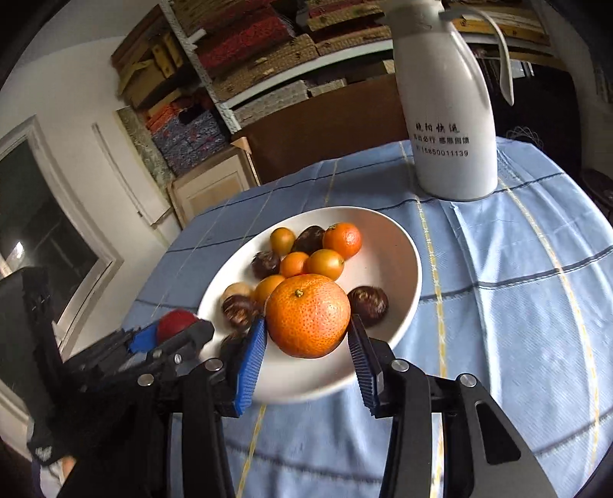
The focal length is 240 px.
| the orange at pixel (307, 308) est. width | 44 mm |
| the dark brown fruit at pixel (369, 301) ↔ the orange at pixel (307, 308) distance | 96 mm |
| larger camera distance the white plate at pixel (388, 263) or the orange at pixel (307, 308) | the white plate |
